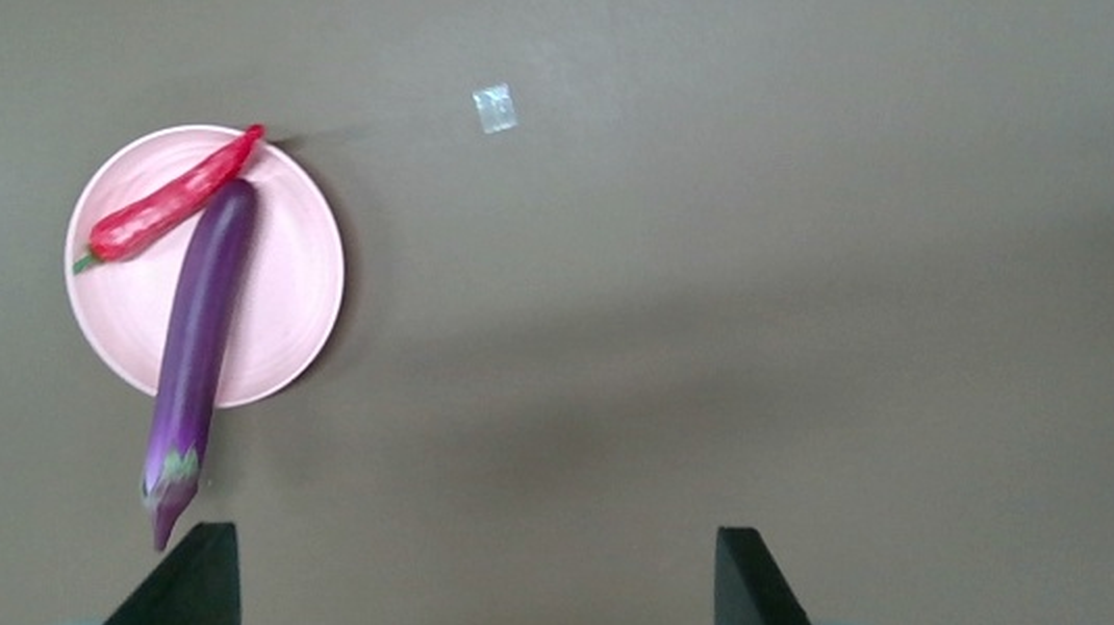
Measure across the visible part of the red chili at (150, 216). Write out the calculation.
True size ≈ 13.8 cm
Opposite edges: (92, 253), (257, 151)
Size in the image = √((257 - 92)² + (253 - 151)²) = 194 px
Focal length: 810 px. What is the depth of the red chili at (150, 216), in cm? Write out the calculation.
Distance from the camera = focal length · true size / size in the image = 810 · 13.8 / 194 = 57.6 cm
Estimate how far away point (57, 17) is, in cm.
57.5
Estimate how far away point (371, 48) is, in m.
0.56
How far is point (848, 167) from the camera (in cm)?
55.2
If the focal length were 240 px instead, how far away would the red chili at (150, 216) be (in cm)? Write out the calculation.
Distance from the camera = focal length · true size / size in the image = 240 · 13.8 / 194 = 17.1 cm
